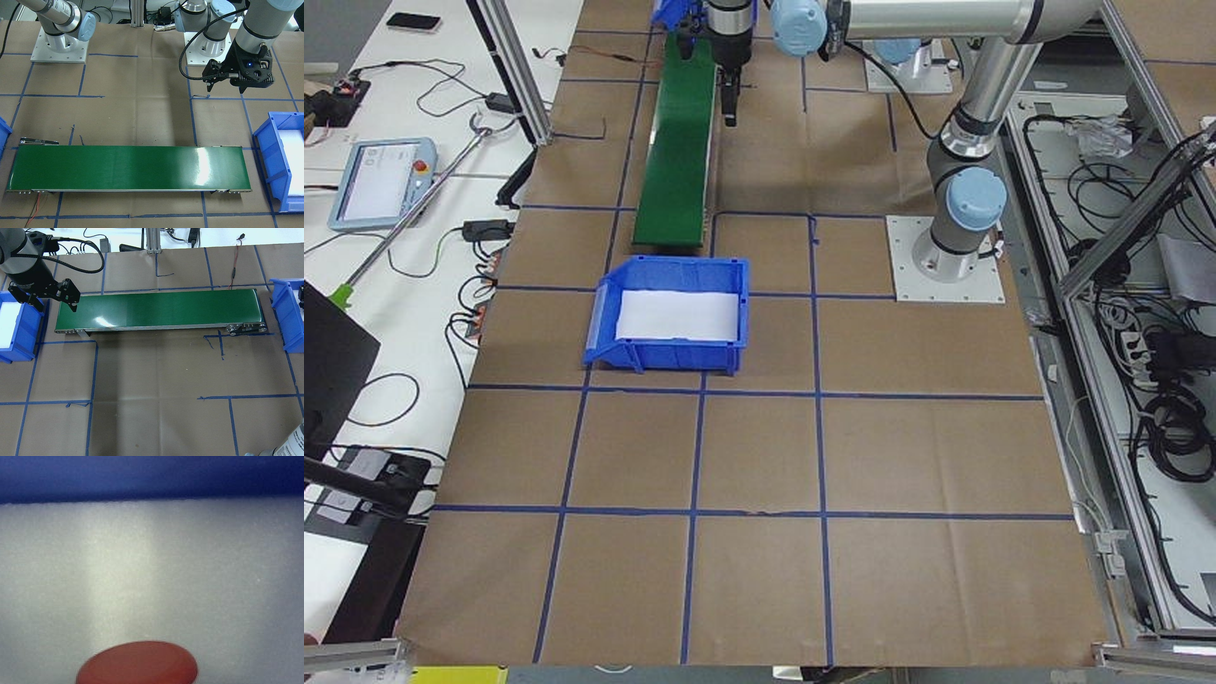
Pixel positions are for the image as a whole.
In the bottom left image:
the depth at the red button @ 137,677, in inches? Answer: Maybe 5.1 inches.
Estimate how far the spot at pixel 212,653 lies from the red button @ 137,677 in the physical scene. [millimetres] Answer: 43 millimetres
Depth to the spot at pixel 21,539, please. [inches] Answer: About 5.8 inches.
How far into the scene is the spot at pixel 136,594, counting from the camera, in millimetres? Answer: It's about 155 millimetres away.
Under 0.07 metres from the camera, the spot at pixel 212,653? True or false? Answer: false
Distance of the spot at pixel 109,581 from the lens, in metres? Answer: Depth: 0.153 metres.
